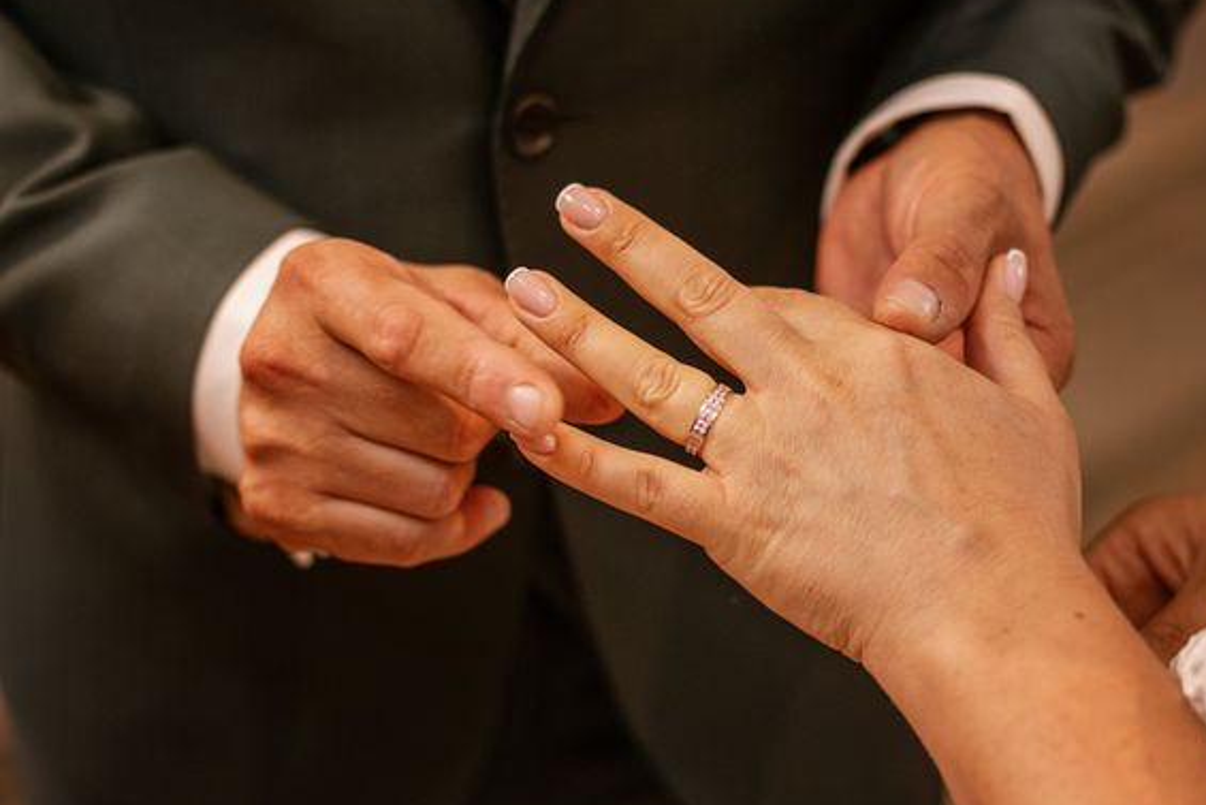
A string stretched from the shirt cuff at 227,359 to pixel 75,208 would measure 6.7 cm.
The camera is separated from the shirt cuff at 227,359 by 78.8 cm.
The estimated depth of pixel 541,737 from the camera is 95.4 cm.
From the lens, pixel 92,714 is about 90.0 cm away.
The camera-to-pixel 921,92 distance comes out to 85.5 cm.
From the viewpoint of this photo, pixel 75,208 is 79.7 cm away.
